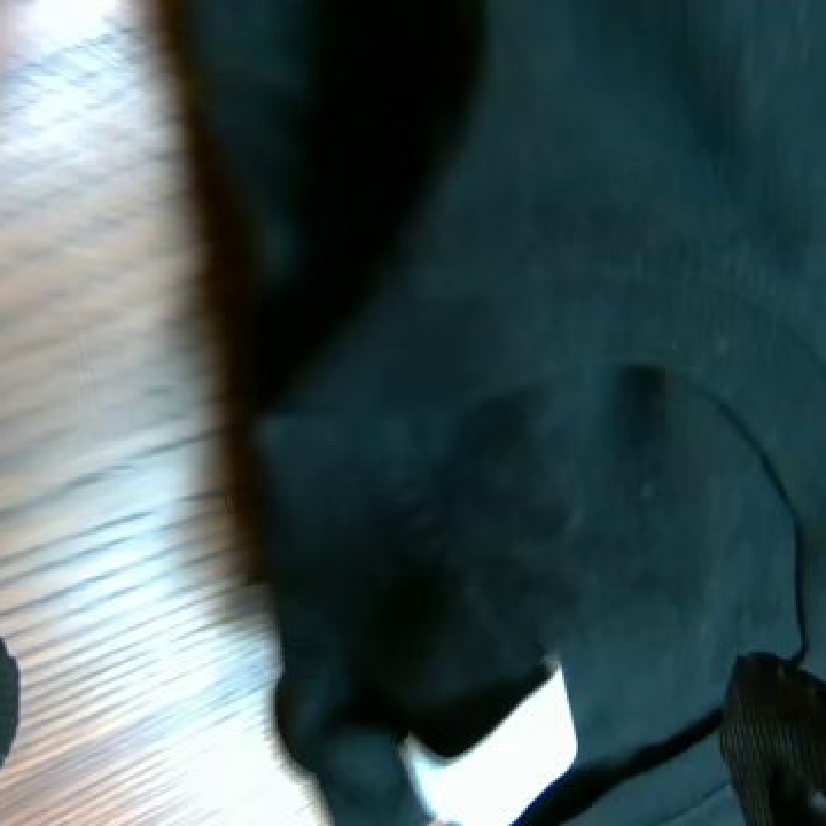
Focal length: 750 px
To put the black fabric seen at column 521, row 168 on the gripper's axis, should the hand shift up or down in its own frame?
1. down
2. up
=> 2
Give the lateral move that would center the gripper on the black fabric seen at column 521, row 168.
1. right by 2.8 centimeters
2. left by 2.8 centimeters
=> 1
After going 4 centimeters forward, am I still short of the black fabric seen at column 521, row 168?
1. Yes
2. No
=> 1
